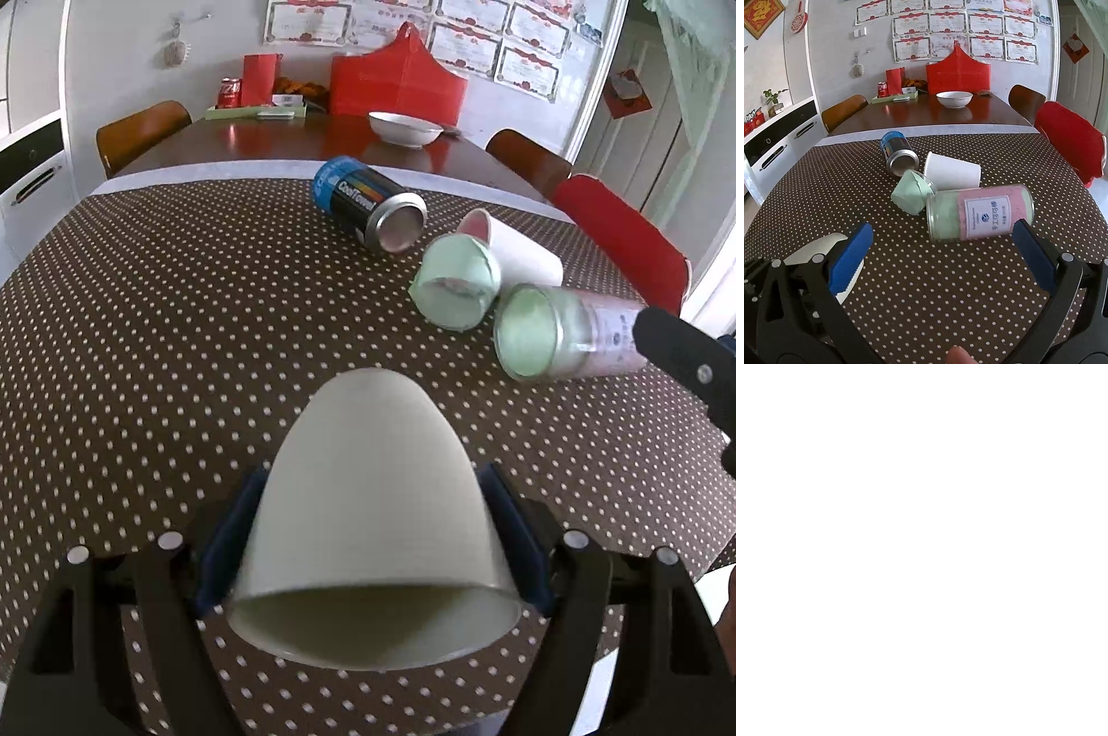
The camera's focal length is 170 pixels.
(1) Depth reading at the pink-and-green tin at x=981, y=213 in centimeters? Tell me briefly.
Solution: 19.7 cm from the camera.
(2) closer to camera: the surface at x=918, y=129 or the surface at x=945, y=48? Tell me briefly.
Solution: The surface at x=918, y=129.
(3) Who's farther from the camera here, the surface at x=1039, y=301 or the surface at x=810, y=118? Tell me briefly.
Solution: Farther: the surface at x=810, y=118
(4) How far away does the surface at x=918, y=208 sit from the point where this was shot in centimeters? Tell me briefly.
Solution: It's 26.5 cm away.
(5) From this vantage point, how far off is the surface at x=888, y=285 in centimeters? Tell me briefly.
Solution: Somewhere near 19.3 cm.
